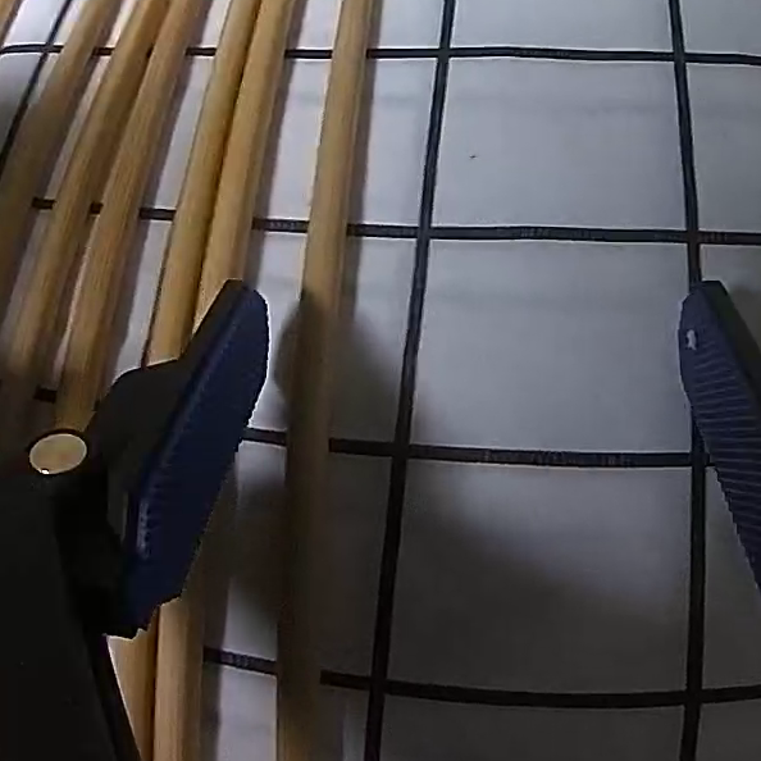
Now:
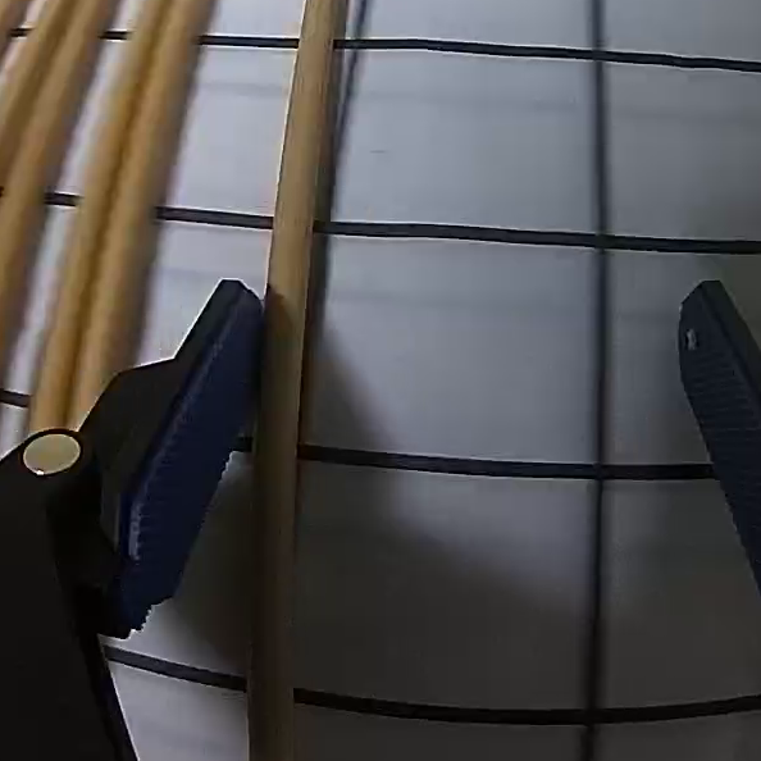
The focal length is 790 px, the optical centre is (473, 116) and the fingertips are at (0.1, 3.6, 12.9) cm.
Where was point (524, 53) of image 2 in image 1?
[602, 57]
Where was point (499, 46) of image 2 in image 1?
[577, 51]
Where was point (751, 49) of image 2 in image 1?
out of view
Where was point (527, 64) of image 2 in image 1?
[605, 68]
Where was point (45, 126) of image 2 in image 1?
[136, 142]
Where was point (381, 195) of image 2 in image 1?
[471, 198]
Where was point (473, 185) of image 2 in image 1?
[560, 186]
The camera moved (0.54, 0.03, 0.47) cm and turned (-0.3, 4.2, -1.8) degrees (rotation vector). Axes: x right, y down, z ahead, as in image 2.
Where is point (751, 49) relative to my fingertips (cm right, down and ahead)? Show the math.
In image 1: out of view, so can't triangulate
Depth by eye ≈ 15.4 cm
Right of the camera ≈ 5.7 cm
Down from the camera ≈ -1.4 cm
From the fingertips = (right, down, depth) − fingertips = (5.7, -1.4, 15.4) − (0.1, 3.6, 12.9) = (5.6, -5.0, 2.5) cm
Between the fingers? no
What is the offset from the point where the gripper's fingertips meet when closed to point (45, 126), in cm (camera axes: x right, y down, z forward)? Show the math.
In image 1: (136, 142)
Lens distortion: too large to triangulate
Depth by eye ≈ 13.9 cm
Right of the camera ≈ -8.4 cm
Down from the camera ≈ 0.2 cm
From the fingertips = (right, down, depth) − fingertips = (-8.4, 0.2, 13.9) − (0.1, 3.6, 12.9) = (-8.5, -3.4, 1.0) cm
Between the fingers? no
